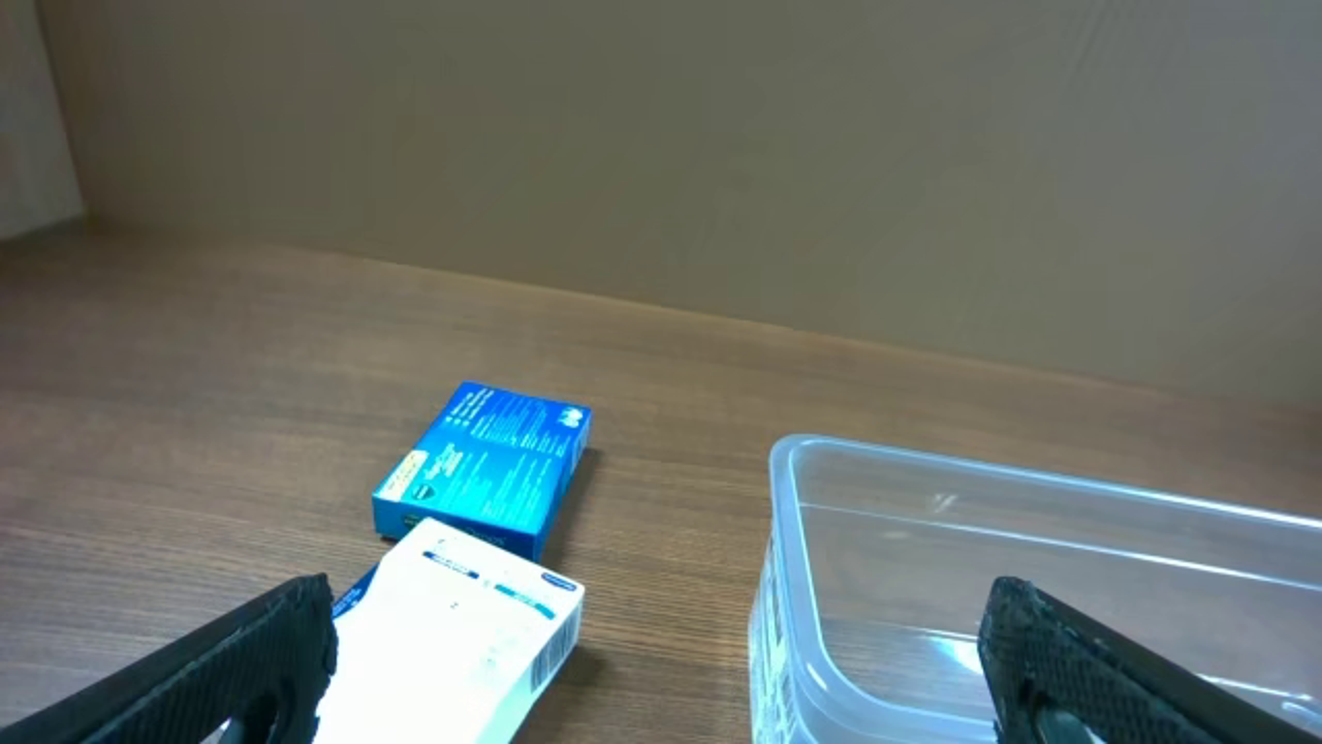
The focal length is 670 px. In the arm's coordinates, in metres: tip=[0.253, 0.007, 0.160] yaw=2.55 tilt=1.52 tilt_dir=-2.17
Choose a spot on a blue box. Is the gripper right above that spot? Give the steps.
Blue box: pixel (482, 463)
Going straight down, the gripper lands: below the image
Error right in the image ≈ -0.072 m
Error up in the image ≈ 0.218 m
Image right, in the arm's axes = (cos(yaw), sin(yaw)) = (cos(2.55), sin(2.55)) = (-0.830, 0.558)
Image up, in the arm's axes = (-sin(yaw), cos(yaw)) = (-0.558, -0.830)
Move = error right * image right + error up * image up = -0.072 * (-0.830, 0.558) + 0.218 * (-0.558, -0.830) = (-0.062, -0.221) m
New position = tip + move = (0.253, 0.007) + (-0.062, -0.221) = (0.191, -0.214) m
Distance to move = sqrt((-0.062)^2 + (-0.221)^2) = 0.230 m
Lined up (within 0.02 m)? 0.230 >= 0.02, so no
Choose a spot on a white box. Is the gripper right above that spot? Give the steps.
White box: pixel (459, 633)
Going straight down, the gripper lands: below the image
Error right in the image ≈ -0.053 m
Error up in the image ≈ 0.098 m
Image right, in the arm's axes = (cos(yaw), sin(yaw)) = (cos(2.55), sin(2.55)) = (-0.830, 0.558)
Image up, in the arm's axes = (-sin(yaw), cos(yaw)) = (-0.558, -0.830)
Move = error right * image right + error up * image up = -0.053 * (-0.830, 0.558) + 0.098 * (-0.558, -0.830) = (-0.011, -0.111) m
New position = tip + move = (0.253, 0.007) + (-0.011, -0.111) = (0.242, -0.104) m
Distance to move = sqrt((-0.011)^2 + (-0.111)^2) = 0.112 m
Lined up (within 0.02 m)? 0.112 >= 0.02, so no
